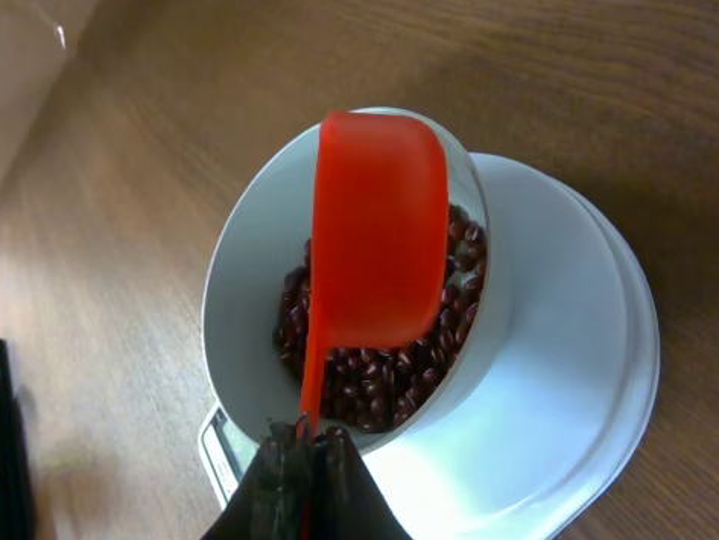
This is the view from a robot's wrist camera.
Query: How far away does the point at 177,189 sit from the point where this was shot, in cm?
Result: 41.5
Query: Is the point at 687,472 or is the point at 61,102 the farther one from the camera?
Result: point at 61,102
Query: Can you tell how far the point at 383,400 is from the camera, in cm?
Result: 17.7
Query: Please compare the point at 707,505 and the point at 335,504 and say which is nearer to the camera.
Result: point at 335,504
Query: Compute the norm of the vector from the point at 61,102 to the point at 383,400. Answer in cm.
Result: 76.6
